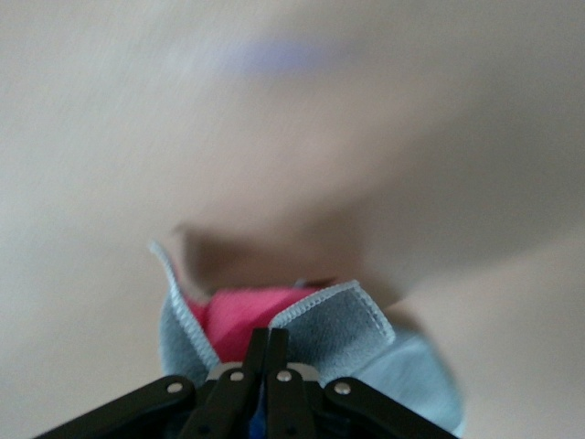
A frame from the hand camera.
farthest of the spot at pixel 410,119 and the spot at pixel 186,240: spot at pixel 186,240
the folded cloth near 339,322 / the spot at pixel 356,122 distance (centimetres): 9
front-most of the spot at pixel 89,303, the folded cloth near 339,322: folded cloth near 339,322
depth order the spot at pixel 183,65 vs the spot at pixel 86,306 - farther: spot at pixel 86,306
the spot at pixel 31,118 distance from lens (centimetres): 16
